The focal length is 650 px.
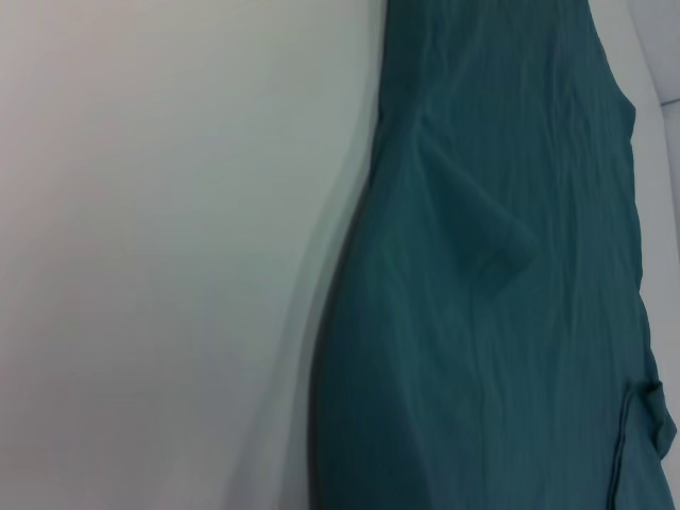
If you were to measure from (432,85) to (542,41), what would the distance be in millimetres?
257

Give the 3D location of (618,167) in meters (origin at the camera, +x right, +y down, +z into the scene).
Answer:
(0.294, -0.094, 0.671)

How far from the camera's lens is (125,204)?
0.151 m

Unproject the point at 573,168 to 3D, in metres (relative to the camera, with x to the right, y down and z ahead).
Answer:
(0.190, -0.072, 0.514)

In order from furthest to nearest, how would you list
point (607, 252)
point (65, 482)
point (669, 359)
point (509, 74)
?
point (669, 359), point (607, 252), point (509, 74), point (65, 482)

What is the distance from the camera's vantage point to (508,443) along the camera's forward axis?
0.309 meters

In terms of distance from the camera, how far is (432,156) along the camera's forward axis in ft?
0.893

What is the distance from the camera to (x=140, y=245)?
152mm

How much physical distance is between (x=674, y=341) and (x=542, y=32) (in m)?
0.494

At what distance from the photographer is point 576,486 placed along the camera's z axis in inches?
15.08

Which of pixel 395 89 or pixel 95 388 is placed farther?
pixel 395 89

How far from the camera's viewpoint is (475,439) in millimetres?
279

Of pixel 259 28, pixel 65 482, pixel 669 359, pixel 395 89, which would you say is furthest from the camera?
pixel 669 359

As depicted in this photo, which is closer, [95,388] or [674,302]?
[95,388]

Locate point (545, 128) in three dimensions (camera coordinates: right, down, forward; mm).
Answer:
(152, -94, 465)

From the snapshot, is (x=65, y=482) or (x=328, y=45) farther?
(x=328, y=45)

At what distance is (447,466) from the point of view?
0.832 feet

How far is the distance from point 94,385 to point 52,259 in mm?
27

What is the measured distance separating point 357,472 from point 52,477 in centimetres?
10.0

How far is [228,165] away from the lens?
0.598 ft

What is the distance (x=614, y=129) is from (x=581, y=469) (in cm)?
42.3

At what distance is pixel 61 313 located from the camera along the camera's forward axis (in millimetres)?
132

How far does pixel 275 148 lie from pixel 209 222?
42 millimetres
